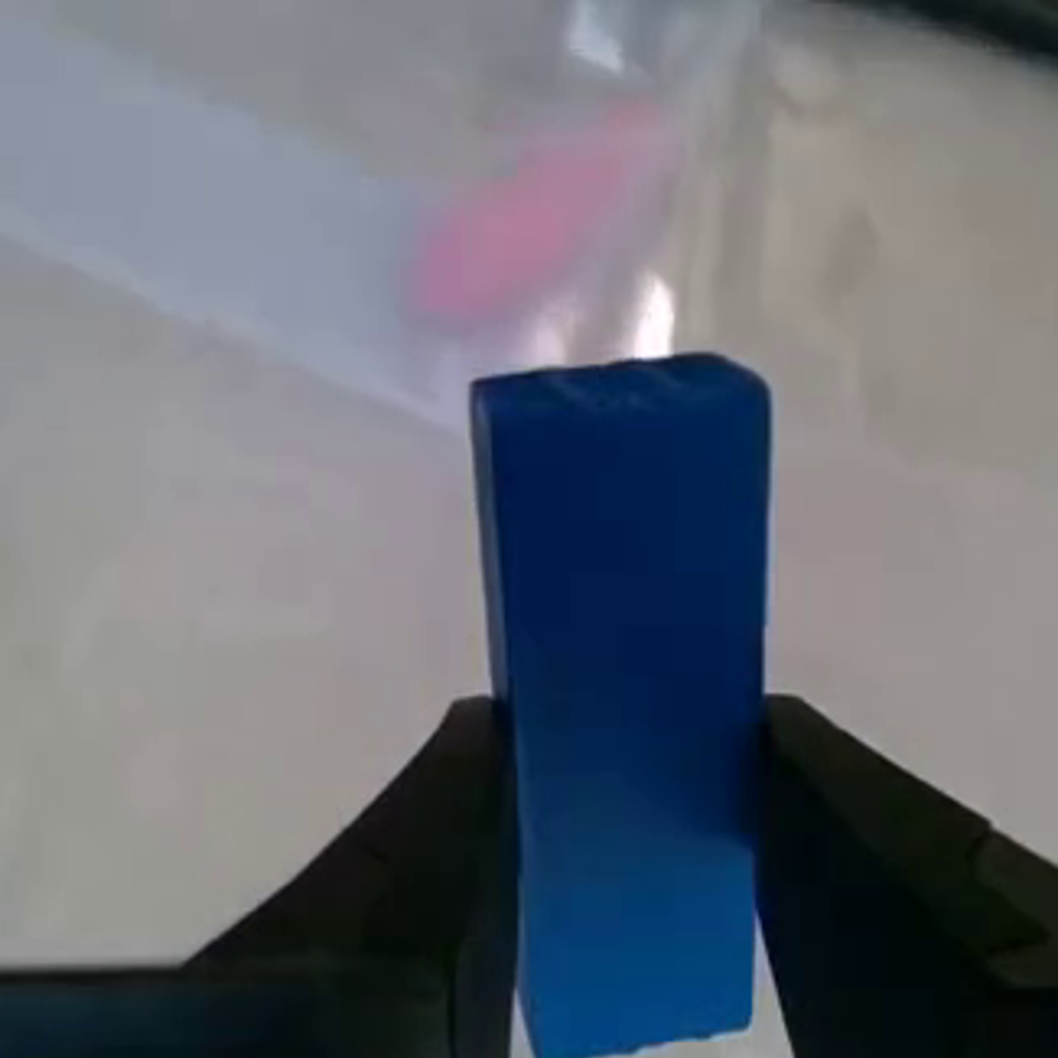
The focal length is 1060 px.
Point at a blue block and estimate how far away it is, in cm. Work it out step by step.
Location: (623, 450)
Edges: (509, 720), (759, 699)
Apparent size = √((759 - 509)² + (720 - 699)²) = 251 px
Physical size ≈ 2.3 cm
Depth = focal length × physical size / apparent size = 1060 × 2.3 / 251 = 9.7 cm
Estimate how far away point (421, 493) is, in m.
0.224
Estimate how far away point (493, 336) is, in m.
0.251
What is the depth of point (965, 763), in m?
0.214
